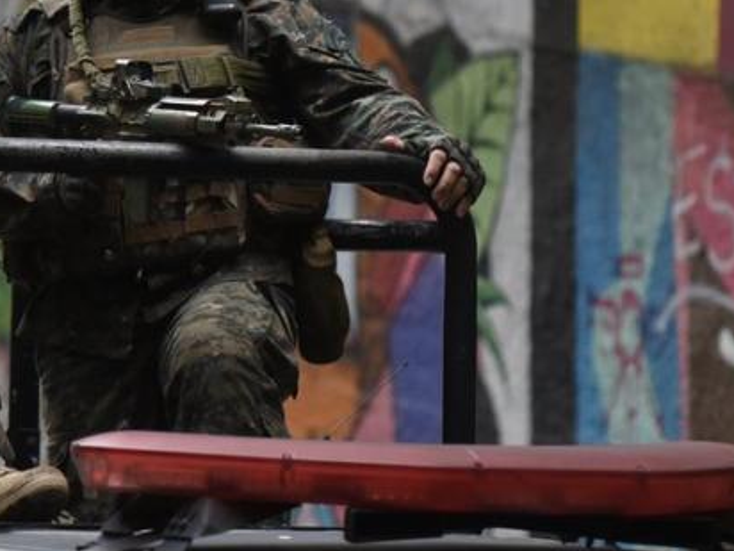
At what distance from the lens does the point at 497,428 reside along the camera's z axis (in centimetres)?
2177

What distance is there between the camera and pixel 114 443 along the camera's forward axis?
784cm

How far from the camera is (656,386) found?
2027 cm

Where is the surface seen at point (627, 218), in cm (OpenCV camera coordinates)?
(76, -17, 2057)

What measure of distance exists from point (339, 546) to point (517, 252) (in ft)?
44.7

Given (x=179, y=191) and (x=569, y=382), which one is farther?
(x=569, y=382)

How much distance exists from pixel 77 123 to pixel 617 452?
2.80 m

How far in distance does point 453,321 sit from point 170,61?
29.4 inches

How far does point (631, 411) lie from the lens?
2053cm

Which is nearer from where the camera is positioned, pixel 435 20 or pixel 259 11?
pixel 259 11

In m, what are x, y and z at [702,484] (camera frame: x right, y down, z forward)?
(0.38, 0.24, 7.98)

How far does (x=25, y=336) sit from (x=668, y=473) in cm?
382

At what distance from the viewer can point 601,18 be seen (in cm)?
2079

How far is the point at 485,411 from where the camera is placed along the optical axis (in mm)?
22008

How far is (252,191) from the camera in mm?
11373

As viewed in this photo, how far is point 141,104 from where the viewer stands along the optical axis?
10.6 meters

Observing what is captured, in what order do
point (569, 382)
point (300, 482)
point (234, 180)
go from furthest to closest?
point (569, 382), point (234, 180), point (300, 482)

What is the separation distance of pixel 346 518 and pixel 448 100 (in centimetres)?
1446

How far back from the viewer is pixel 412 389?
22.8 metres

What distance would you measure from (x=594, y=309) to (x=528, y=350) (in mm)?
573

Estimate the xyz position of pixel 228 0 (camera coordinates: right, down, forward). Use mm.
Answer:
(-228, -453, 11643)

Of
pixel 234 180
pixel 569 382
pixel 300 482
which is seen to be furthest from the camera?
pixel 569 382

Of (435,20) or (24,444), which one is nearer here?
(24,444)
